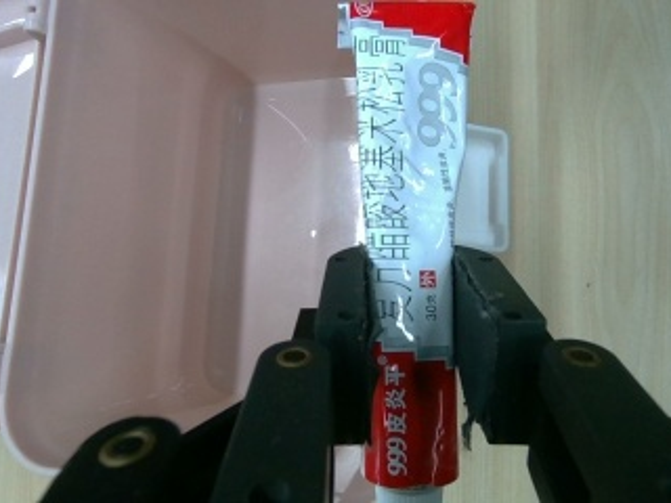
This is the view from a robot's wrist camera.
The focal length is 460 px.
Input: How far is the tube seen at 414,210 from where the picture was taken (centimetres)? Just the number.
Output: 9.0
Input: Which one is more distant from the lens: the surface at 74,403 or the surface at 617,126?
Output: surface at 617,126
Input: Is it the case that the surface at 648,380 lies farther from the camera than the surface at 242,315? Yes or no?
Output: no
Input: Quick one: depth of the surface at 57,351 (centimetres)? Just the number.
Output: 20.1
